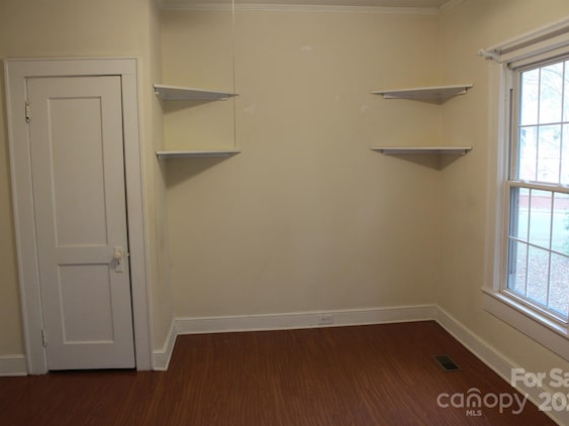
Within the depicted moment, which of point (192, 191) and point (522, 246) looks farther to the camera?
point (192, 191)

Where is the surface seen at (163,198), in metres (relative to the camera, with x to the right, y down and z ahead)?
(-0.92, -0.11, 3.39)

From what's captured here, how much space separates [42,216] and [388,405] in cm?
250

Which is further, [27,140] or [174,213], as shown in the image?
[174,213]

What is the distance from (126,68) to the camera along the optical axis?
285cm

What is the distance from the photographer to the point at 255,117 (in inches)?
140

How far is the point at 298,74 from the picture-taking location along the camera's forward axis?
11.6 ft

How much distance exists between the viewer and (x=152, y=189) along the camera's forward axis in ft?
9.84

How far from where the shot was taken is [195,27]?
11.2ft

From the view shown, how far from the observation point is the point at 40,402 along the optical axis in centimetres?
273

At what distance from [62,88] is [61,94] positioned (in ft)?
0.13

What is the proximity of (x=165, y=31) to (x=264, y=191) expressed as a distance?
1.44 meters

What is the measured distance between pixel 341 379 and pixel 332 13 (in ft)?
9.06

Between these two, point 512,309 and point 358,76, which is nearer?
point 512,309

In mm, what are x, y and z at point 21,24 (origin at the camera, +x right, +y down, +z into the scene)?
(-1641, -1177, 2791)

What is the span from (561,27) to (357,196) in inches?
73.3

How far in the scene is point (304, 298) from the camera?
377 cm

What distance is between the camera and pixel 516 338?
9.05 ft

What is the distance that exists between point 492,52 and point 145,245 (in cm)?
263

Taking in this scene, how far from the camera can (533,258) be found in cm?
271

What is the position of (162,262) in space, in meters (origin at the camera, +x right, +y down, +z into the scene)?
(-0.91, 0.37, 3.30)

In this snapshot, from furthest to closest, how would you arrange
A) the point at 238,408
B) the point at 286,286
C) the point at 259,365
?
the point at 286,286
the point at 259,365
the point at 238,408

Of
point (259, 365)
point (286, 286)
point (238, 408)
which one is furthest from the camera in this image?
point (286, 286)
